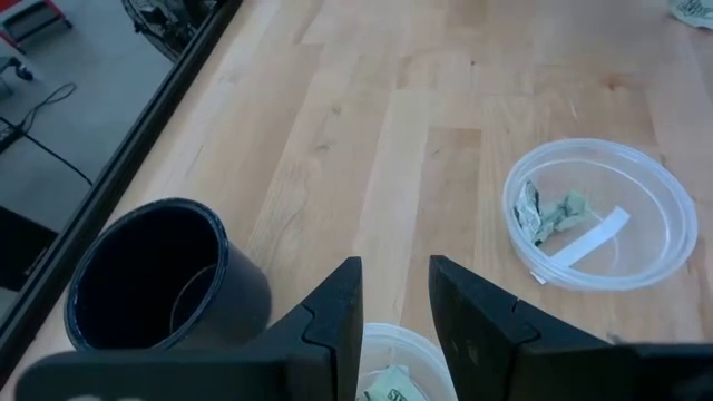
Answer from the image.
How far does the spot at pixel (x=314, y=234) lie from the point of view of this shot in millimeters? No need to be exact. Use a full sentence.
The range from the camera to the spot at pixel (x=314, y=234) is 311 mm.
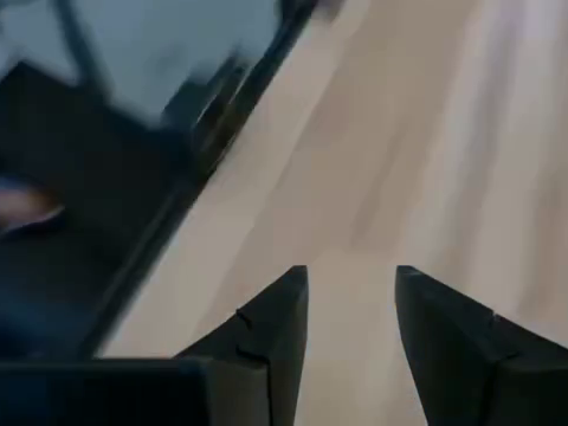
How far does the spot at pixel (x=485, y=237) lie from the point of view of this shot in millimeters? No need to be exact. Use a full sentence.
The range from the camera to the spot at pixel (x=485, y=237) is 247 mm.
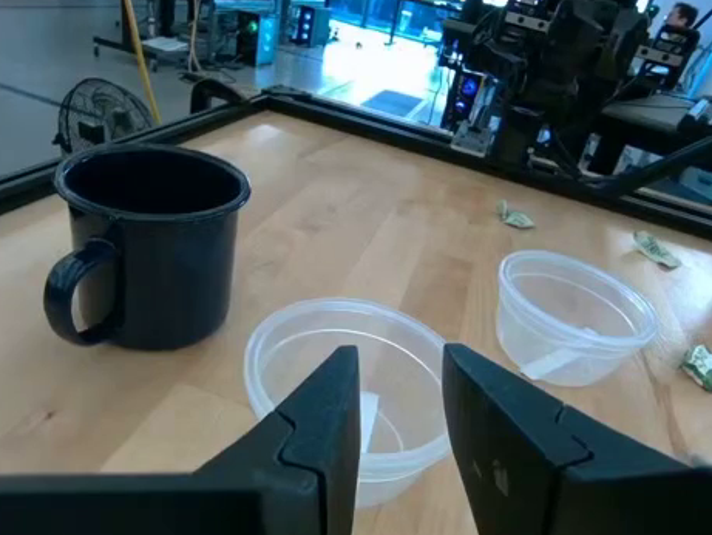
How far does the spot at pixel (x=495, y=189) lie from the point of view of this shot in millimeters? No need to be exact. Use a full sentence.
The range from the camera to the spot at pixel (x=495, y=189) is 661 mm.
